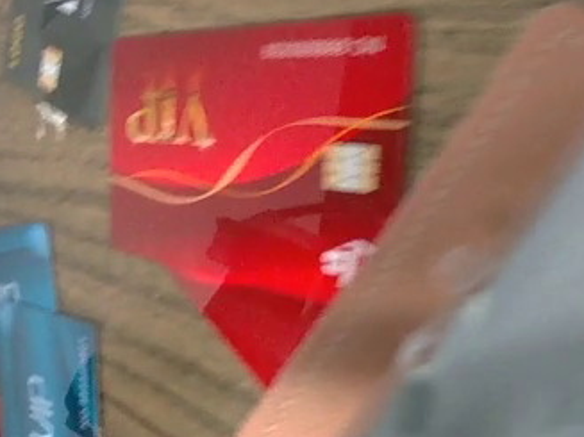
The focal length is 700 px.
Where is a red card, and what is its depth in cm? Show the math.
Position in the image: (259, 138)
Edge pixels: (262, 27), (262, 382)
Span in pixels = 382 − 27 = 355 px
True span ≈ 7.5 cm
Distance = focal length × true span ÷ span in pixels = 700 × 7.5 ÷ 355 = 14.8 cm
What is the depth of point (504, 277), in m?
0.103
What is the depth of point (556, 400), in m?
0.102
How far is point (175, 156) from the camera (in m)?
0.164
